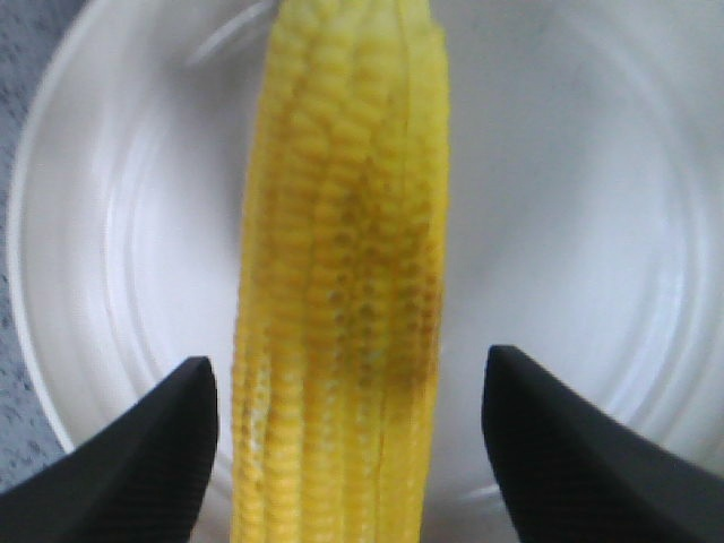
Query: Give me the depth of point [559, 505].
[1] 8 cm [2] 14 cm
Result: 1
Query: Along the viewing direction, how far away is point [428, 482]?
[1] 17 cm [2] 5 cm [3] 34 cm [4] 9 cm
Result: 1
Query: Give me the depth of point [552, 266].
[1] 7 cm [2] 16 cm [3] 11 cm
Result: 2
Query: Let me know whether point [67, 396] is farther from the camera than 30 cm.
[1] Yes [2] No
Result: 2
Query: How far does the camera sit from point [197, 131]?
[1] 4 cm [2] 16 cm [3] 8 cm
Result: 2
